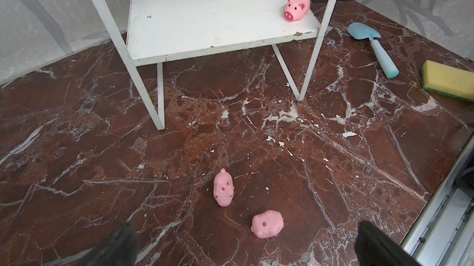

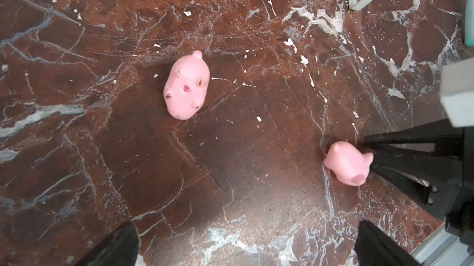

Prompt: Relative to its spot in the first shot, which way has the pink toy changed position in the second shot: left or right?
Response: left

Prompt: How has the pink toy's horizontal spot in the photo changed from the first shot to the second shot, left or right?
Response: left

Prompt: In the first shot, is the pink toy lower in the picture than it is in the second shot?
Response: yes

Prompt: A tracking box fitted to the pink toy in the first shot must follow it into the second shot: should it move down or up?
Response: up

